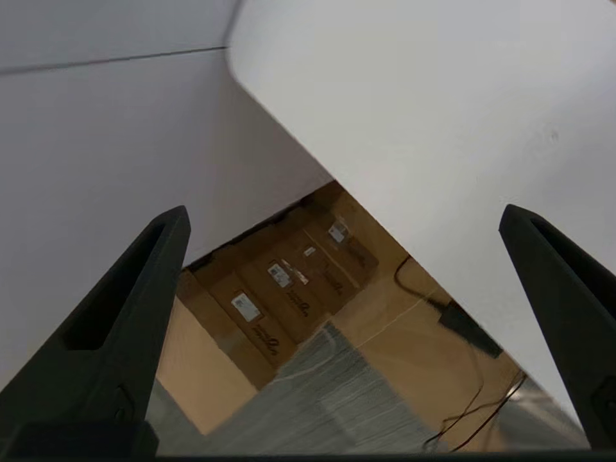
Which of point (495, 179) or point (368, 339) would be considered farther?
point (368, 339)

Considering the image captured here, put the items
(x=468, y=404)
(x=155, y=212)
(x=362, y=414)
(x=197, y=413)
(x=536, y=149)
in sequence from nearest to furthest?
1. (x=536, y=149)
2. (x=155, y=212)
3. (x=197, y=413)
4. (x=468, y=404)
5. (x=362, y=414)

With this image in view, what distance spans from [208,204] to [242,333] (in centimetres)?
40.2

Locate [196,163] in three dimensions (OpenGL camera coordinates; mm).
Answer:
(-130, 79, -488)

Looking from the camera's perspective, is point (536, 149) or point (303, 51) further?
point (303, 51)

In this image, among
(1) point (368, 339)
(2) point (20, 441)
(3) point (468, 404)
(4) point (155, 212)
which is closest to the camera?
(2) point (20, 441)

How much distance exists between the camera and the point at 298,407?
6.453 ft

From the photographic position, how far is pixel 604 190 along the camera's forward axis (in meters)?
0.243

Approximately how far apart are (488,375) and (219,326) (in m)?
0.852

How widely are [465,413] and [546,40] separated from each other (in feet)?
4.530

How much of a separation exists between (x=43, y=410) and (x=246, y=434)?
8.610 feet

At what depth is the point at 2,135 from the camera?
0.278 meters

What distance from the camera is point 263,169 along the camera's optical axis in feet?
2.136

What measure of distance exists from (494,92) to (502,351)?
1.110 m

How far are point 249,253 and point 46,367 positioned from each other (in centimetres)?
100.9

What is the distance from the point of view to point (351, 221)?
1322 mm

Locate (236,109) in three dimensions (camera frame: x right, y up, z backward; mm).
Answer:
(-79, 135, -463)

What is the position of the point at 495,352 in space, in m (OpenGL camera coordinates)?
(0.546, -0.355, -1.184)

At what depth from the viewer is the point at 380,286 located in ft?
4.451

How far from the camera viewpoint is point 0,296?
407 millimetres

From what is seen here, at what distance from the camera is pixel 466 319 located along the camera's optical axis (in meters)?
1.197

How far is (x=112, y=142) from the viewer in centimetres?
35.8

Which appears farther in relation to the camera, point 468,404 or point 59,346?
point 468,404
